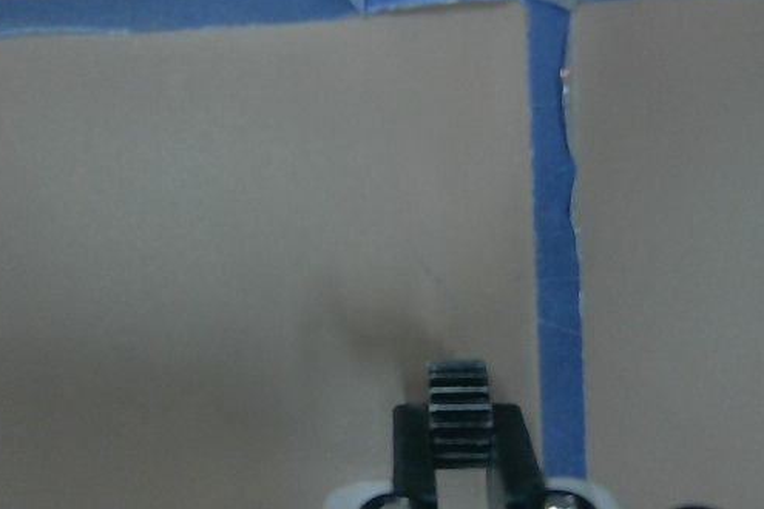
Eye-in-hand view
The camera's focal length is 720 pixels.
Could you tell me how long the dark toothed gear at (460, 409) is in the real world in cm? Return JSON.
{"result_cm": 2.2}
